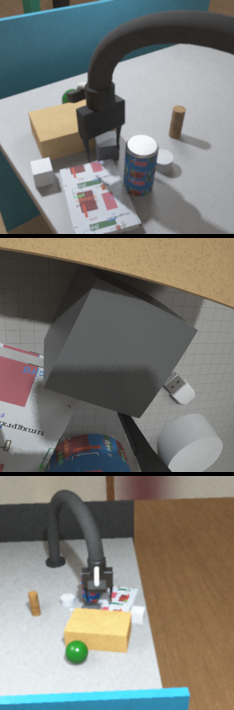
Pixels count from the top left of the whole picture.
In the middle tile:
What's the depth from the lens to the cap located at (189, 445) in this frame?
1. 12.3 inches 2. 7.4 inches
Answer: 2. 7.4 inches
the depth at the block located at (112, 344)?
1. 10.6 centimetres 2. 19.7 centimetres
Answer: 1. 10.6 centimetres
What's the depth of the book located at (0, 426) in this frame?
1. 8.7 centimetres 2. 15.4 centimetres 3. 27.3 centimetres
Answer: 2. 15.4 centimetres
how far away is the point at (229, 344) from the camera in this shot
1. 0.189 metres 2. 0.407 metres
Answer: 1. 0.189 metres
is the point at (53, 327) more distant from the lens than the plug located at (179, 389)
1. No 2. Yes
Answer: 1. No
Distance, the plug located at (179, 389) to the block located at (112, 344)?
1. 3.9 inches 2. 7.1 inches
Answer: 1. 3.9 inches
